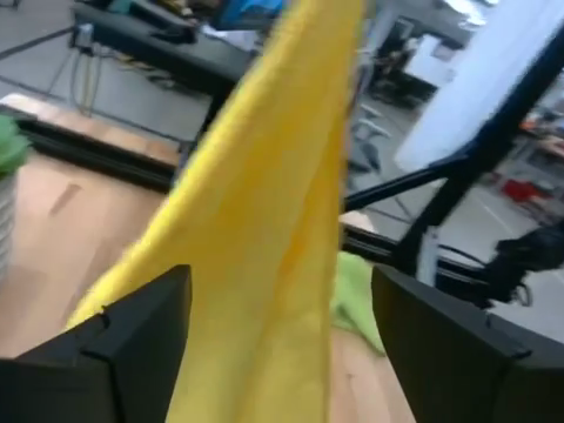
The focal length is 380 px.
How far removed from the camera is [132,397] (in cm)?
6.4

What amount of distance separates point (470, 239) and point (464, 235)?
0.052 meters

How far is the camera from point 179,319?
0.090m

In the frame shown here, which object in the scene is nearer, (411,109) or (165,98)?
(165,98)

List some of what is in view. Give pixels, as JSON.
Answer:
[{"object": "towel", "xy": [268, 236]}]

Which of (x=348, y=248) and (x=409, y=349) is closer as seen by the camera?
(x=409, y=349)

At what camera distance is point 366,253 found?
2.347 feet

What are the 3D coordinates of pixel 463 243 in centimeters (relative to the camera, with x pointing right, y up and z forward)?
(146.0, -26.3, 320.8)

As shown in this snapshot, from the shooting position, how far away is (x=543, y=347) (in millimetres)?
65

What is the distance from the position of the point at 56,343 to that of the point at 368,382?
1.525 feet

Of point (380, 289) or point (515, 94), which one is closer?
point (380, 289)

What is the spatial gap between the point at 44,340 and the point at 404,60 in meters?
4.317

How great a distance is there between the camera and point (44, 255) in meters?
0.391

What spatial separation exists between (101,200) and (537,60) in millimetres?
647

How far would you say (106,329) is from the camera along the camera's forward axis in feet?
0.213

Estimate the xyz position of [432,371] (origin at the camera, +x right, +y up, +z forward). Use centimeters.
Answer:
(3.1, -3.3, 8.0)

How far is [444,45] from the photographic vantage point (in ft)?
12.627

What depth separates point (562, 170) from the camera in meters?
4.368
